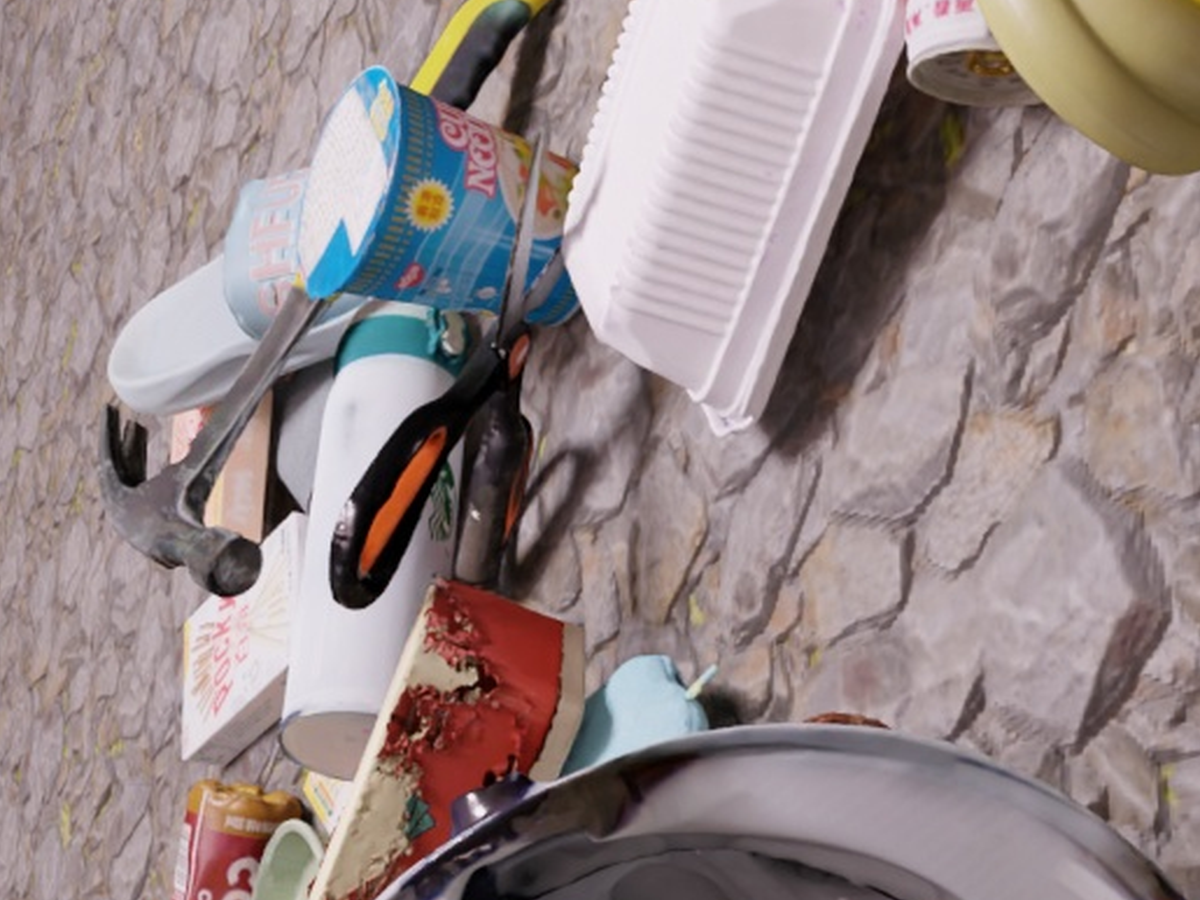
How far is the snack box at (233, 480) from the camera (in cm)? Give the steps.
Edges: (263, 390), (262, 538)
Physical size across the view ~ 8.3 cm
Apparent size = sqrt((263 - 262)**2 + (538 - 390)**2) = 148 px
Focal length ~ 2140 px
Depth = focal length * physical size / apparent size = 2140 * 8.3 / 148 = 120.0 cm
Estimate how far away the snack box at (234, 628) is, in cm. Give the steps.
Edges: (299, 514), (185, 760)
Physical size across the view ~ 14.5 cm
Apparent size = sqrt((299 - 185)**2 + (760 - 514)**2) = 271 px
Depth = focal length * physical size / apparent size = 2140 * 14.5 / 271 = 114.5 cm
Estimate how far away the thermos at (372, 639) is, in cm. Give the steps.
Edges: (418, 310), (339, 780)
Physical size across the view ~ 20.9 cm
Apparent size = sqrt((418 - 339)**2 + (780 - 310)**2) = 477 px
Depth = focal length * physical size / apparent size = 2140 * 20.9 / 477 = 93.8 cm
